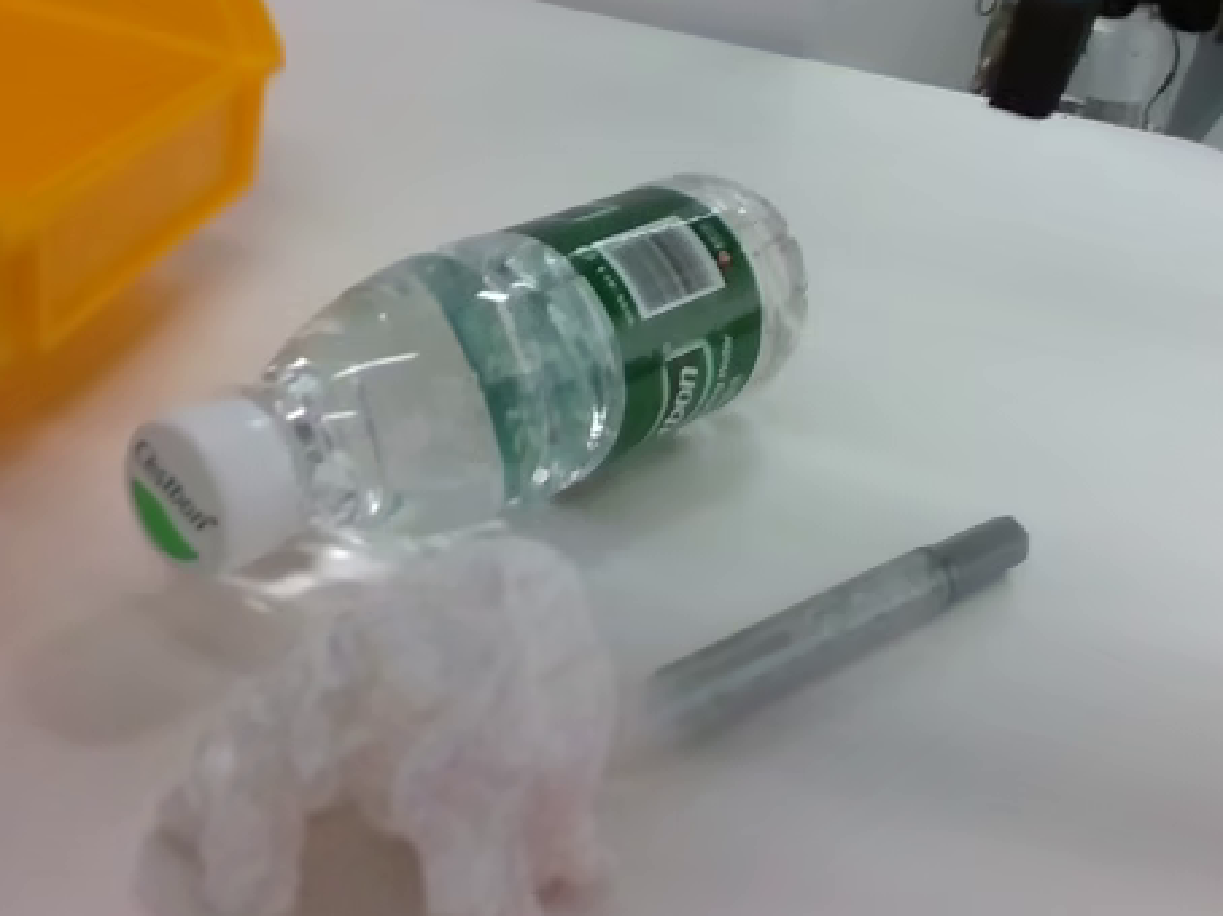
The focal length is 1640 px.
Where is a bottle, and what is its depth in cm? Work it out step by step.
Pixel: (502, 365)
Edges: (425, 253), (509, 506)
Apparent size = √((509 − 425)² + (506 − 253)²) = 267 px
Actual size ≈ 5.5 cm
Distance from the camera = focal length × actual size ÷ apparent size = 1640 × 5.5 ÷ 267 = 33.8 cm
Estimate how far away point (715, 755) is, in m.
0.311
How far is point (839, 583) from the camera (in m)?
0.349
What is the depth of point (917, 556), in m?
0.360
